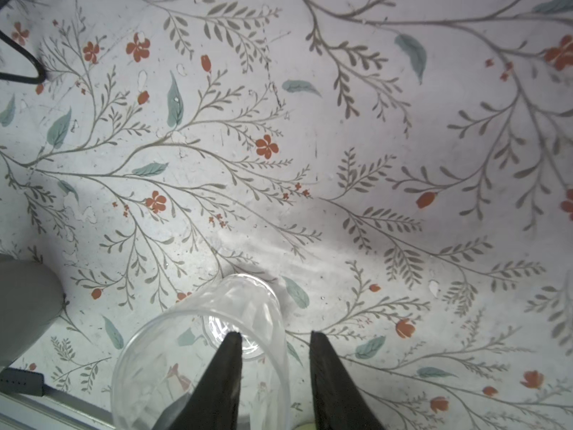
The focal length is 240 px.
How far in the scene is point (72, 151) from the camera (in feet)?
0.560

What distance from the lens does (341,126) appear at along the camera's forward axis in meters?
0.148

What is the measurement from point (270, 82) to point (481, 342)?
0.670 ft

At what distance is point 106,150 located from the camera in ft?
0.550

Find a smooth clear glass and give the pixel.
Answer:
[165,353]

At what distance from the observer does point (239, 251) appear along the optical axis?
6.65 inches

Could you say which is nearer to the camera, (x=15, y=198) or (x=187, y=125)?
(x=187, y=125)

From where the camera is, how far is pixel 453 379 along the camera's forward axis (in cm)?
16.7

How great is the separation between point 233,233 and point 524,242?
17.9 centimetres

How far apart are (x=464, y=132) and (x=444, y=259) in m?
0.071

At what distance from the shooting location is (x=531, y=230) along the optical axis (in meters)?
0.147

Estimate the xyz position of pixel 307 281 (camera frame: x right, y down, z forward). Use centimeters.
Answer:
(1.4, 4.3, 16.7)

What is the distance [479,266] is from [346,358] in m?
0.102

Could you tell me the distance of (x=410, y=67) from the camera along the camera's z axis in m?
0.139

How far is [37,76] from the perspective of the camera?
0.538ft

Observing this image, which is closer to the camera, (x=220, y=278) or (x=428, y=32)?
(x=428, y=32)

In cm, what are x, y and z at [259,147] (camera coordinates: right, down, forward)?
(-1.8, -4.1, 15.6)

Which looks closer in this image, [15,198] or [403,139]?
[403,139]
